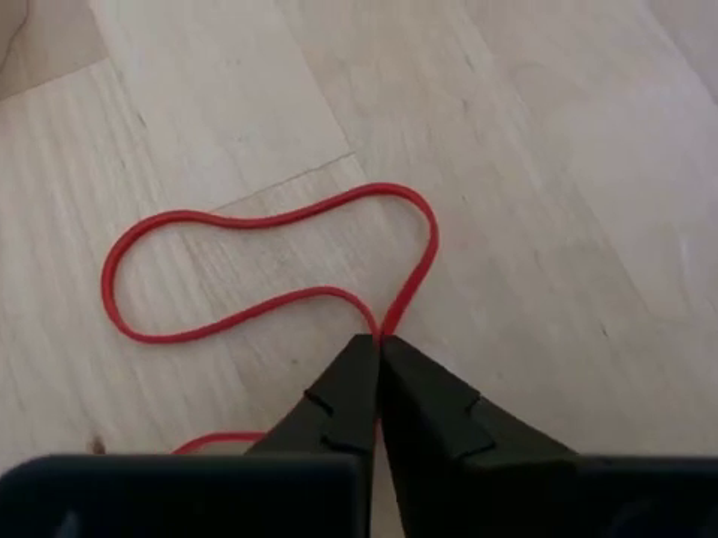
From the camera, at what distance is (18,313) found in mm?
93

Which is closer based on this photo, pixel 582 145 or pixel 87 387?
pixel 87 387

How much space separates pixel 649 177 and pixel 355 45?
0.243ft

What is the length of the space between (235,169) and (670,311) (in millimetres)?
100

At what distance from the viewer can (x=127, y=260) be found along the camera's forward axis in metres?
0.10

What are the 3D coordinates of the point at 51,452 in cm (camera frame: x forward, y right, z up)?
(9.1, -6.1, -3.6)

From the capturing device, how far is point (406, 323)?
10.3cm

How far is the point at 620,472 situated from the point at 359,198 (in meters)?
0.08

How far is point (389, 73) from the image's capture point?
0.11 meters

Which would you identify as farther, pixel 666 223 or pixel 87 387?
pixel 666 223

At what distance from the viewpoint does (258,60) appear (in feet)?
0.36

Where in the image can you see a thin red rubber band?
(250,277)

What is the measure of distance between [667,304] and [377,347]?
0.07 m

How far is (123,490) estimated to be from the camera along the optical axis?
1.34 inches

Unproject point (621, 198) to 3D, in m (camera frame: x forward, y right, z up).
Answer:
(0.113, 0.059, 0.016)

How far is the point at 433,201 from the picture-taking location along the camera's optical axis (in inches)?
4.24

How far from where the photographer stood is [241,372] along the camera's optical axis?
0.10 metres
